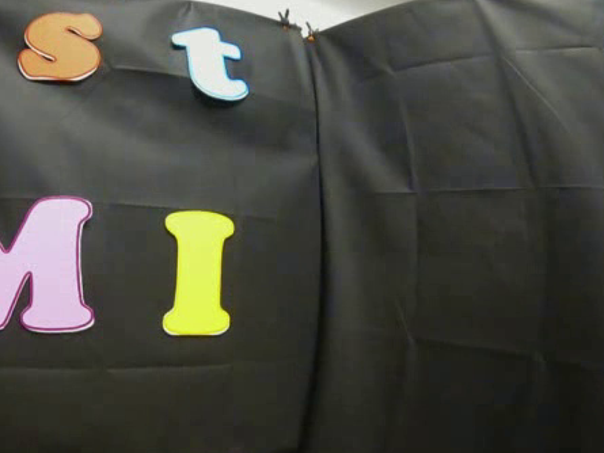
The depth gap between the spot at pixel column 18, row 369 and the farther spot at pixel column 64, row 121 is 7.8 inches.
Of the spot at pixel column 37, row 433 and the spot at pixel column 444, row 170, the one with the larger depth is the spot at pixel column 444, row 170.
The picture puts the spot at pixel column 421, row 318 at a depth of 41.3 inches.
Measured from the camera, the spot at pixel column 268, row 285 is 43.4 inches away.
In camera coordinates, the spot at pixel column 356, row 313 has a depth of 45.2 inches.
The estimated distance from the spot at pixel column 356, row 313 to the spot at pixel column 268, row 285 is 10.1 inches.
